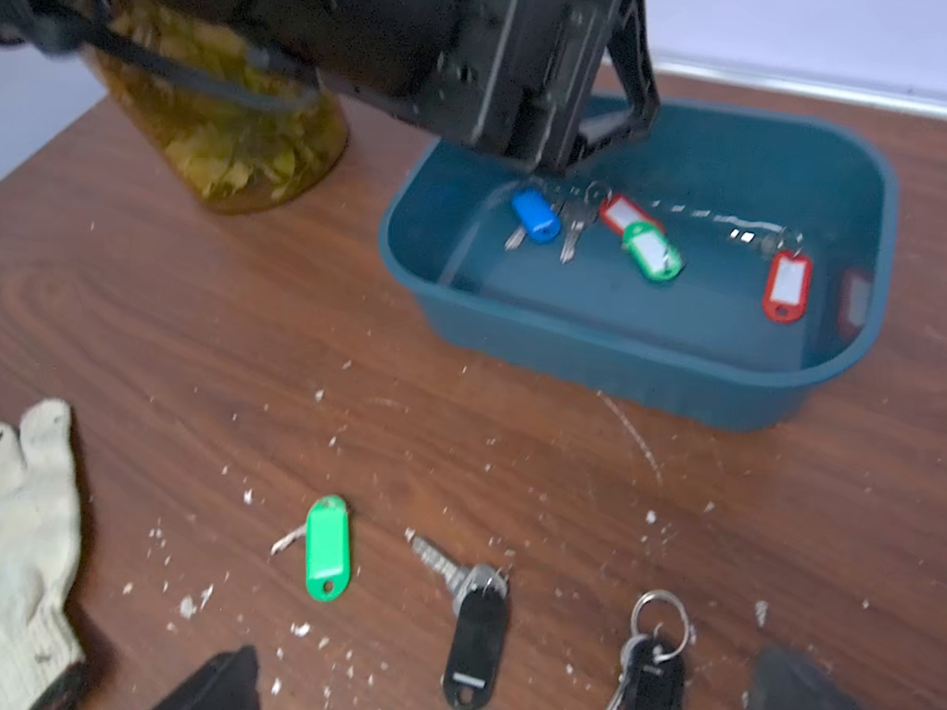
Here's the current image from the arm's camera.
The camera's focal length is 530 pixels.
Which way, right or left, would I slide the gripper in a photo edit to move it away from the red-tagged key at column 788, row 284?
A: left B: right
Answer: A: left
Reading the image from right to left, which do you come to first, the green-tagged key at column 329, row 568 or the red-tagged key at column 788, row 284?
A: the green-tagged key B: the red-tagged key
Answer: B: the red-tagged key
If the picture were flipped upside down, would the green-tagged key at column 329, row 568 be below the red-tagged key at column 788, row 284?
A: no B: yes
Answer: A: no
Which is nearer to bumping into the top border of the picture: the green-tagged key at column 329, row 568 or the red-tagged key at column 788, row 284?
A: the green-tagged key B: the red-tagged key
Answer: B: the red-tagged key
